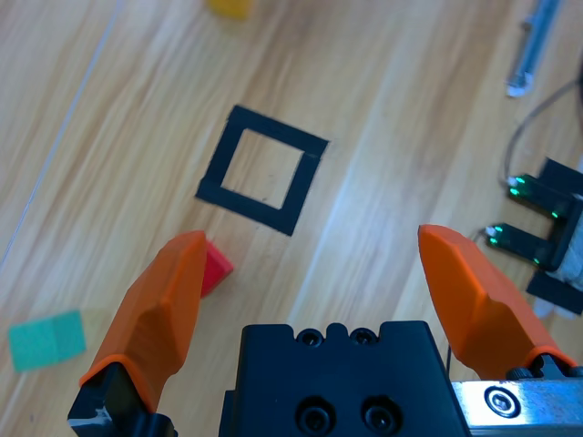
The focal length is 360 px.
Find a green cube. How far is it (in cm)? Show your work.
Pixel: (47, 340)
Endpoints: (41, 319), (53, 364)
Apparent size = sqrt((53 - 41)^2 + (364 - 319)^2) = 47 px
Real size: about 4.0 cm
Distance = focal length * real size / apparent size = 360 * 4.0 / 47 = 30.6 cm
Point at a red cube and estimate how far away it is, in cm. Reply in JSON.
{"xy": [214, 269], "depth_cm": 30.8}
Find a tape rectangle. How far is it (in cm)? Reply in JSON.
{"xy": [261, 169], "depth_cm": 35.4}
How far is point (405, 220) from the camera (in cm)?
34.7
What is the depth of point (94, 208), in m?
0.356
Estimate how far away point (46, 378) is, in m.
0.344
